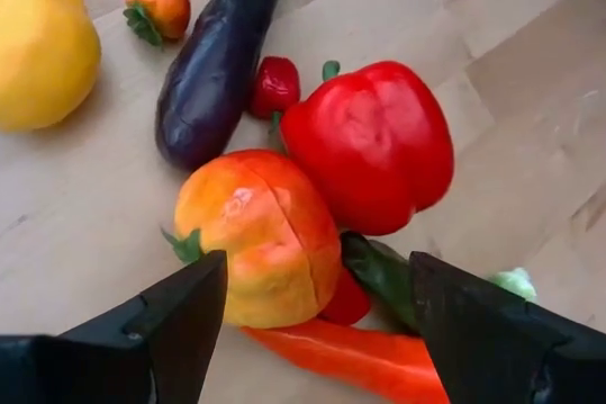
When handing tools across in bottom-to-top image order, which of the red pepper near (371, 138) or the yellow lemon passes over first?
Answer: the red pepper
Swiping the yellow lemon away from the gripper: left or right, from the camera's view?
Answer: left
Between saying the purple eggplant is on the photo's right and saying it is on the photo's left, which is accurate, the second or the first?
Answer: the second
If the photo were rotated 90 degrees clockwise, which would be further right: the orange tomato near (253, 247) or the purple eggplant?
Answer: the purple eggplant
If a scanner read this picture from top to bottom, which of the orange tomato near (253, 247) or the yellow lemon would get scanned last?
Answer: the orange tomato
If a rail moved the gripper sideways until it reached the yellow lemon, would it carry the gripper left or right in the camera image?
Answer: left
